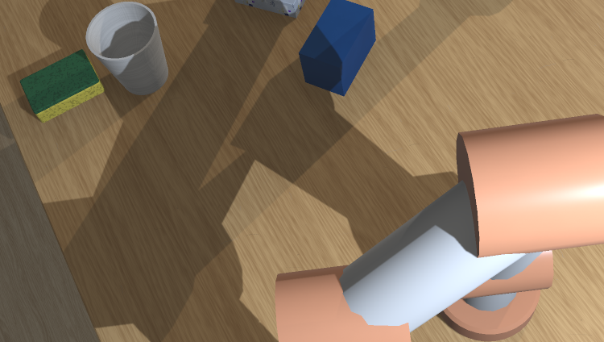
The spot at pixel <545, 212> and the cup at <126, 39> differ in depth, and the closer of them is the spot at pixel <545, 212>.
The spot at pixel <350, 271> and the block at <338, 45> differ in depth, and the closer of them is the spot at pixel <350, 271>.
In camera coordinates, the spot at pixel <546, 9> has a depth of 1033 millimeters.
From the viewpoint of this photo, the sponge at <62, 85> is 1043 millimeters away.
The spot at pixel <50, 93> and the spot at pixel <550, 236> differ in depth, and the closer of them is the spot at pixel <550, 236>.
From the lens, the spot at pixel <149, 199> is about 982 millimeters away.
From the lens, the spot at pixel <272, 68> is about 1047 millimeters away.
